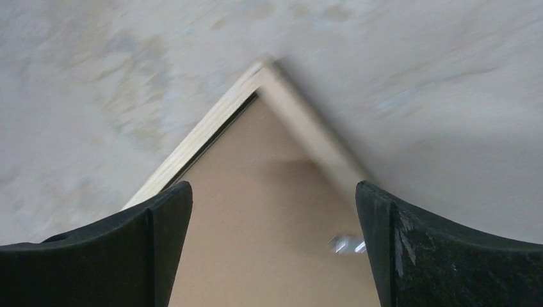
Input: I'd like the distance from the camera to the spot at <55, 86>. In cm, please. Digits only.
Output: 29.9
Input: I'd like the distance from the camera to the spot at <421, 113>. In cm, please. Digits only.
Output: 15.8
Input: I'd like the distance from the camera to the spot at <232, 153>. In cm, please. Digits only.
Output: 21.0
Input: I'd like the distance from the camera to the spot at <300, 126>. In cm, please. Digits only.
Output: 18.8
Input: I'd like the distance from the camera to the spot at <355, 232>. In cm, please. Digits only.
Output: 17.0
Input: I'd like the distance from the camera to the spot at <514, 38>. In cm, please. Digits only.
Output: 13.8
Input: Along the viewing direction, how far away is the spot at <460, 186> (cm)? Digits only.
Output: 15.3
